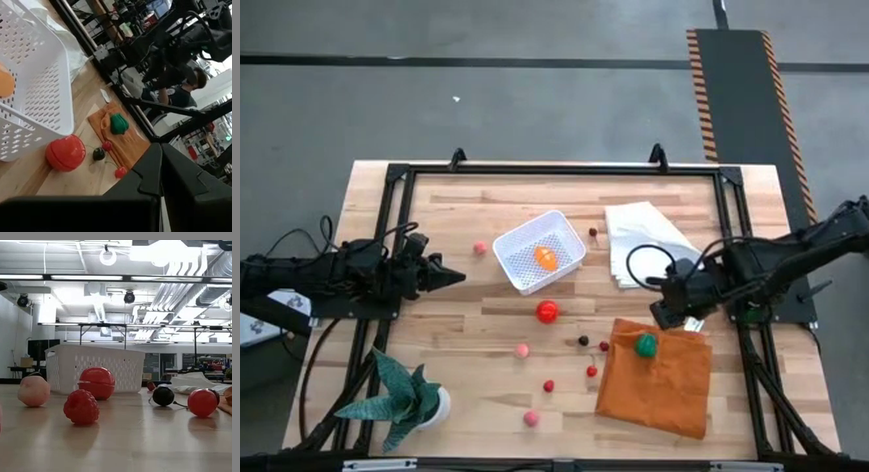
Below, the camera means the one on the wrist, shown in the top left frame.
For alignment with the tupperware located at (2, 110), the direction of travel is left.
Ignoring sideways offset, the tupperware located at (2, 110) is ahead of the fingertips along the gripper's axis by 69 millimeters.
